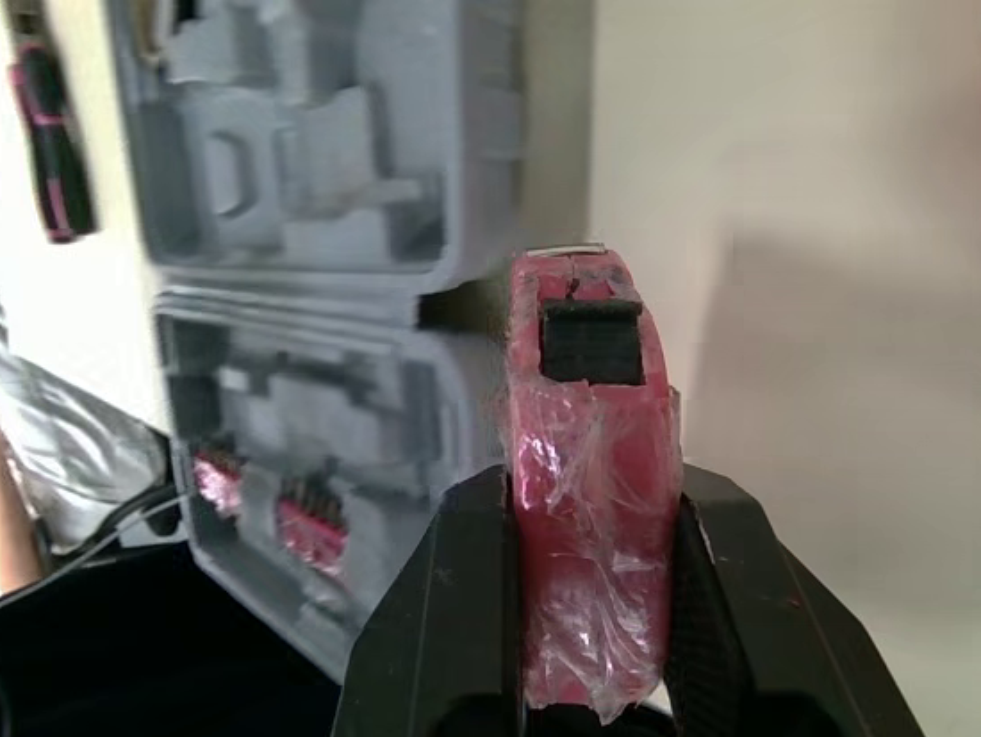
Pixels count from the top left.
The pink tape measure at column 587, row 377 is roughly 1.8 cm across.
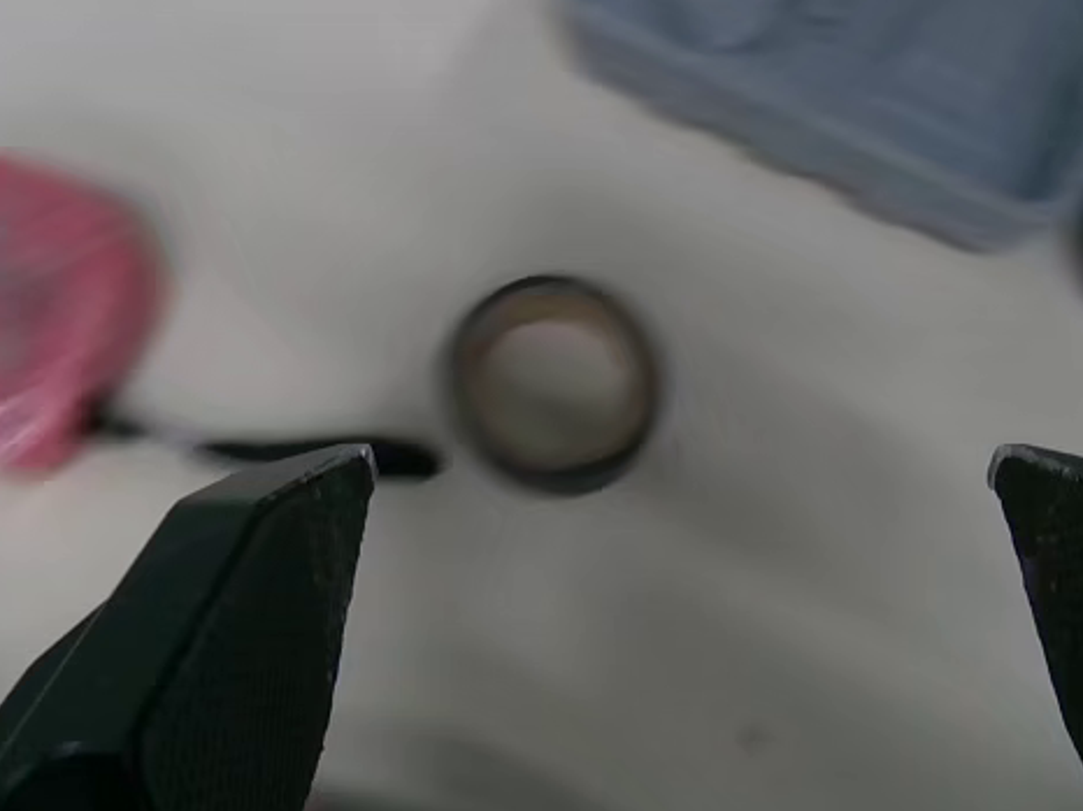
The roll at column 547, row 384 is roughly 4.2 cm across.
